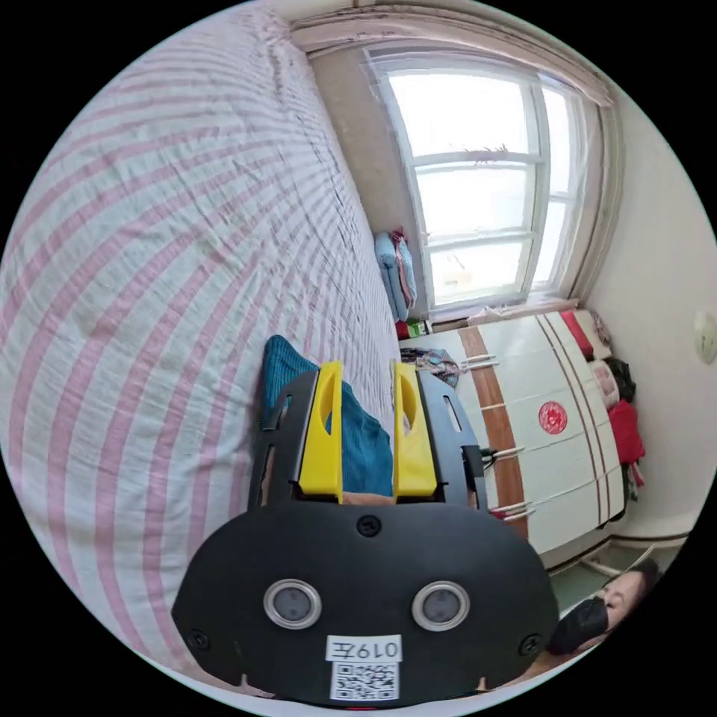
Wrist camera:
is point (496,322) nearer to camera compared to point (494,432)
Answer in JSON. Answer: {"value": false}
Need to know if point (357,187) is further from the camera than point (436,246). Answer in JSON. Answer: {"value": false}
Looking at this photo, what's the depth of point (370,365)? In m, please. Answer in JSON. Answer: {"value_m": 0.88}
how far is it point (357,187) to point (370,365)
In m, please. Answer in JSON. Answer: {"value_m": 1.81}
Length of the straight line joining point (541,277) and point (496,322)? In m, please. Answer in JSON. Answer: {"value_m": 1.40}
Tell me how far into the scene point (541,277) sits, measured from the camera. In m, please. Answer in JSON. Answer: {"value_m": 2.68}
Find the depth of point (469,345). In m, please. Answer in JSON. Answer: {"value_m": 2.74}
